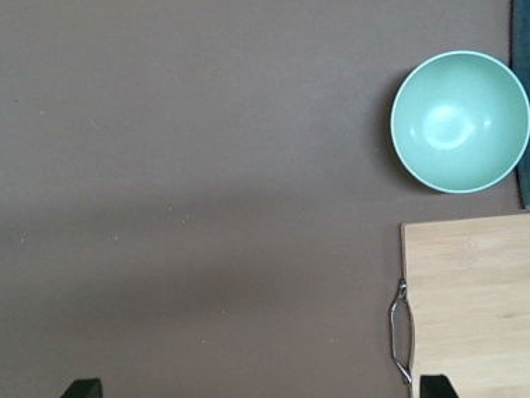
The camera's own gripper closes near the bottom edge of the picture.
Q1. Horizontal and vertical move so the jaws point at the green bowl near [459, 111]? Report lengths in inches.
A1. The offset is 7.0 inches to the right and 3.7 inches up.

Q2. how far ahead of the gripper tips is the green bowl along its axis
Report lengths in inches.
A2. Roughly 15.3 inches ahead of the tips.

